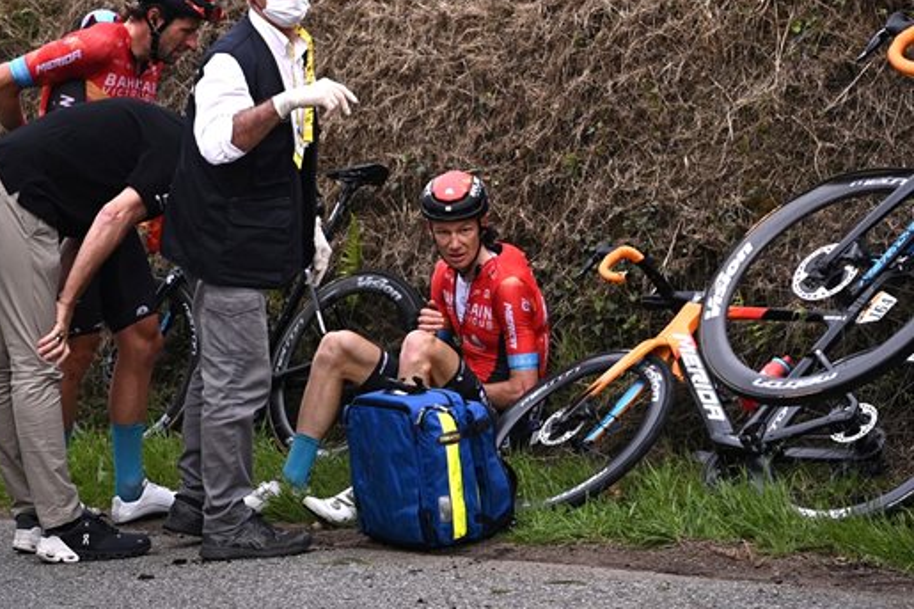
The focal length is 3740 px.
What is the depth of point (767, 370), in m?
14.70
